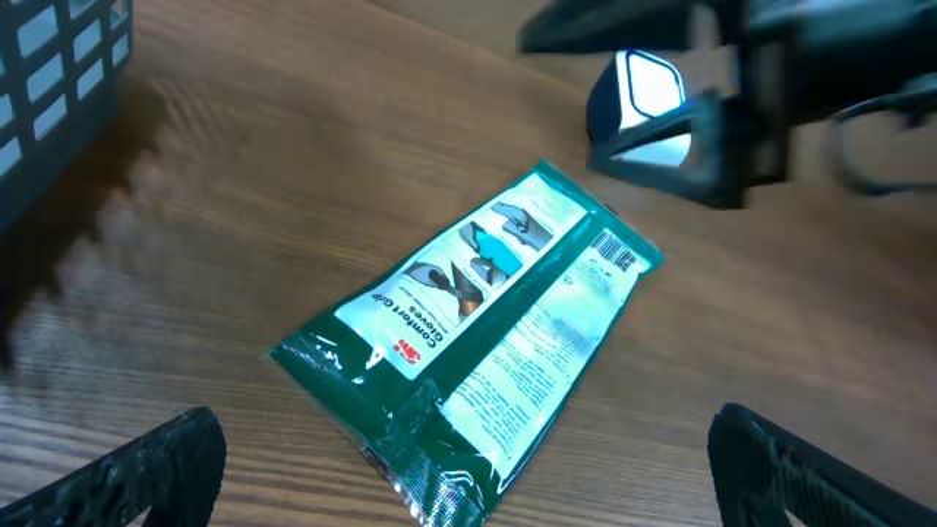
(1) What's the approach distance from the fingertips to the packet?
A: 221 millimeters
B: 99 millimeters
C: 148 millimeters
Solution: C
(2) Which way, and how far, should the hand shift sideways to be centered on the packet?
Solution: 14 millimeters to the left
